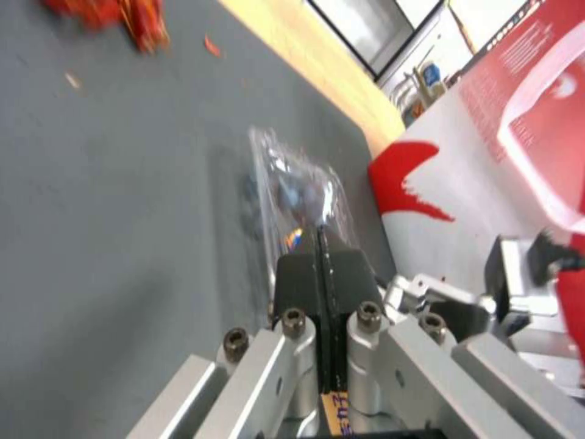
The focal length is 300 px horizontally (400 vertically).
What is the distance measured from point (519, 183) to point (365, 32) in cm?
298.3

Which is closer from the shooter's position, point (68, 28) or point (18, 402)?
point (18, 402)

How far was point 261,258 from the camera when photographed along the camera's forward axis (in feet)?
0.709

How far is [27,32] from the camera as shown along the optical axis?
16.6 cm

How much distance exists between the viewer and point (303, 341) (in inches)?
3.42

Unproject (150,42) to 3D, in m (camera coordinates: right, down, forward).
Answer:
(-0.100, -0.098, 0.215)

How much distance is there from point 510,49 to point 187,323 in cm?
37.5

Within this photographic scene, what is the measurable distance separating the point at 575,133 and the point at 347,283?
0.879 ft

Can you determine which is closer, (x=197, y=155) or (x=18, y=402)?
(x=18, y=402)

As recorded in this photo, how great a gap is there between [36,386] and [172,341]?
0.174 ft

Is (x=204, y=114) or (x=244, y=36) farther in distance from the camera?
(x=244, y=36)

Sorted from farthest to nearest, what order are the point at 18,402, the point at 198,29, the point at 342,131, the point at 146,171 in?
the point at 342,131 → the point at 198,29 → the point at 146,171 → the point at 18,402

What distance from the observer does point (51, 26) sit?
0.583 ft

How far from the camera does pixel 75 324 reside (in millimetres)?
127

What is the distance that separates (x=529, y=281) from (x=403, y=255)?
181mm

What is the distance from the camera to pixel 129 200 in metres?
0.166

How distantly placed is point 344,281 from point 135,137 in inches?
6.01

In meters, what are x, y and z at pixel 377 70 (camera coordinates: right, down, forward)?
(0.963, -1.220, 3.163)

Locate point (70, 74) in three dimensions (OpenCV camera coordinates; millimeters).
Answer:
(-128, -65, 174)

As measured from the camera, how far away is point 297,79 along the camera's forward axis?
398mm

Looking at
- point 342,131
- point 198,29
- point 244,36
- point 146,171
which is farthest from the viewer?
point 342,131

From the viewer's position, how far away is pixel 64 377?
0.385 ft

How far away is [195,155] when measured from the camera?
0.705ft
